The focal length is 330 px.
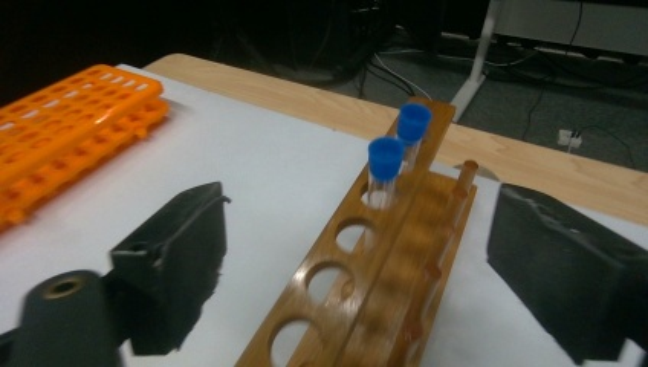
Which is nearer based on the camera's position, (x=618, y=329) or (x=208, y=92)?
(x=618, y=329)

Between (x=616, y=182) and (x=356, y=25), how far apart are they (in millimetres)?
1475

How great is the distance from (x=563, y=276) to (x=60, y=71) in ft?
4.39

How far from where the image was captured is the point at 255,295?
0.24 metres

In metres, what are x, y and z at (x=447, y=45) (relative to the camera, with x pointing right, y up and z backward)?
(0.712, 0.795, -1.907)

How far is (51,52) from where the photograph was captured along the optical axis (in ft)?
3.25

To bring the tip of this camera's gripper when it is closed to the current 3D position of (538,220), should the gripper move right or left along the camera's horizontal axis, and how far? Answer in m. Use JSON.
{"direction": "right", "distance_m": 0.040}

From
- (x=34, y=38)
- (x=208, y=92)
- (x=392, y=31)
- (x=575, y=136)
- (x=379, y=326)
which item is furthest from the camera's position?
(x=392, y=31)

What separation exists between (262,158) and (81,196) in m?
0.18

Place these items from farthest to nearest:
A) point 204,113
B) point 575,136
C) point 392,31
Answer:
point 392,31, point 575,136, point 204,113

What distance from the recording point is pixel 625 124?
1322mm

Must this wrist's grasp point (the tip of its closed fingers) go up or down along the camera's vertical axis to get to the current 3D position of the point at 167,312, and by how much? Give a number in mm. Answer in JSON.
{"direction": "down", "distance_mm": 18}

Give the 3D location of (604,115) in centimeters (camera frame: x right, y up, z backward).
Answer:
(116.9, 28.1, -137.1)

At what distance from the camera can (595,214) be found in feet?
0.89

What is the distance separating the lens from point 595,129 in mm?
1316

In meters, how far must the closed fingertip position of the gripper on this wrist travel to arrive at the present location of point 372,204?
0.07

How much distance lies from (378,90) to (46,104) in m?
1.43

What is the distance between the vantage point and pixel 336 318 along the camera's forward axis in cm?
13.9

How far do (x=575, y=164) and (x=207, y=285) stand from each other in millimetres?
389

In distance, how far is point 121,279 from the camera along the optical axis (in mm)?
61

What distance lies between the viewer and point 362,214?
0.18m

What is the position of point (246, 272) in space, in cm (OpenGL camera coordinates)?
(-5.8, -6.9, -25.3)

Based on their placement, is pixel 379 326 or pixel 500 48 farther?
pixel 500 48

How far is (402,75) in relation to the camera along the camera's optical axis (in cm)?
170.9

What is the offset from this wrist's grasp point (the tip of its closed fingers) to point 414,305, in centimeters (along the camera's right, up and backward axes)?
(3.5, -5.3, -4.8)

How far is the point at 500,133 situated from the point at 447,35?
899 mm

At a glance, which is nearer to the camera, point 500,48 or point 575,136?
point 575,136
